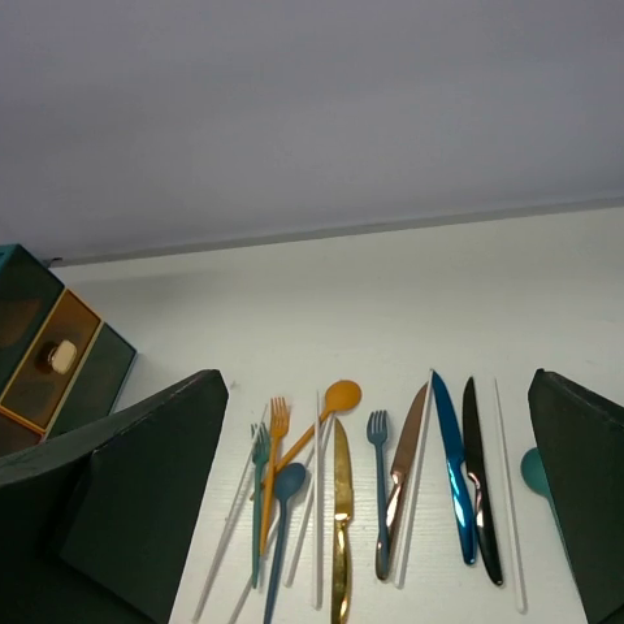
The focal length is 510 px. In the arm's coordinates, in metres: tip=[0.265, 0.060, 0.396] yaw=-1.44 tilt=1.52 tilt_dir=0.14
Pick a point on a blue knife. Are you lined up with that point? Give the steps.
Blue knife: at (454, 475)
Spot straight below the gripper: (486, 601)
Gap right in the picture ~ -0.017 m
Gap up in the picture ~ 0.115 m
Picture right, in the arm's axes = (cos(yaw), sin(yaw)) = (cos(-1.44), sin(-1.44)) = (0.130, -0.991)
Picture up, in the arm's axes = (-sin(yaw), cos(yaw)) = (0.991, 0.130)
Move = gap right * picture right + gap up * picture up = -0.017 * (0.130, -0.991) + 0.115 * (0.991, 0.130) = (0.112, 0.032) m
New position = tip + move = (0.265, 0.060) + (0.112, 0.032) = (0.377, 0.092) m
Length of the move = sqrt(0.112**2 + 0.032**2) = 0.116 m
Lined up (within 0.02 m)? 0.116 >= 0.02, so no
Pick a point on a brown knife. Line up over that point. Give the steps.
Brown knife: at (402, 475)
Spot straight below the gripper: (486, 601)
Gap right in the picture ~ -0.072 m
Gap up in the picture ~ 0.121 m
Picture right, in the arm's axes = (cos(yaw), sin(yaw)) = (cos(-1.44), sin(-1.44)) = (0.130, -0.991)
Picture up, in the arm's axes = (-sin(yaw), cos(yaw)) = (0.991, 0.130)
Move = gap right * picture right + gap up * picture up = -0.072 * (0.130, -0.991) + 0.121 * (0.991, 0.130) = (0.111, 0.087) m
New position = tip + move = (0.265, 0.060) + (0.111, 0.087) = (0.376, 0.147) m
Length of the move = sqrt(0.111**2 + 0.087**2) = 0.141 m
Already lined up (within 0.02 m)? 0.141 >= 0.02, so no
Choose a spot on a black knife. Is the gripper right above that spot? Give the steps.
Black knife: at (479, 494)
Spot straight below the gripper: (486, 601)
Gap right in the picture ~ 0.005 m
Gap up in the picture ~ 0.094 m
Picture right, in the arm's axes = (cos(yaw), sin(yaw)) = (cos(-1.44), sin(-1.44)) = (0.130, -0.991)
Picture up, in the arm's axes = (-sin(yaw), cos(yaw)) = (0.991, 0.130)
Move = gap right * picture right + gap up * picture up = 0.005 * (0.130, -0.991) + 0.094 * (0.991, 0.130) = (0.094, 0.007) m
New position = tip + move = (0.265, 0.060) + (0.094, 0.007) = (0.359, 0.067) m
Length of the move = sqrt(0.094**2 + 0.007**2) = 0.094 m
Lined up (within 0.02 m)? 0.094 >= 0.02, so no
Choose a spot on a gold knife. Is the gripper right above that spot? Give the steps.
Gold knife: at (341, 520)
Spot straight below the gripper: (486, 601)
Gap right in the picture ~ -0.137 m
Gap up in the picture ~ 0.079 m
Picture right, in the arm's axes = (cos(yaw), sin(yaw)) = (cos(-1.44), sin(-1.44)) = (0.130, -0.991)
Picture up, in the arm's axes = (-sin(yaw), cos(yaw)) = (0.991, 0.130)
Move = gap right * picture right + gap up * picture up = -0.137 * (0.130, -0.991) + 0.079 * (0.991, 0.130) = (0.060, 0.146) m
New position = tip + move = (0.265, 0.060) + (0.060, 0.146) = (0.325, 0.206) m
Length of the move = sqrt(0.060**2 + 0.146**2) = 0.158 m
Lined up (within 0.02 m)? 0.158 >= 0.02, so no
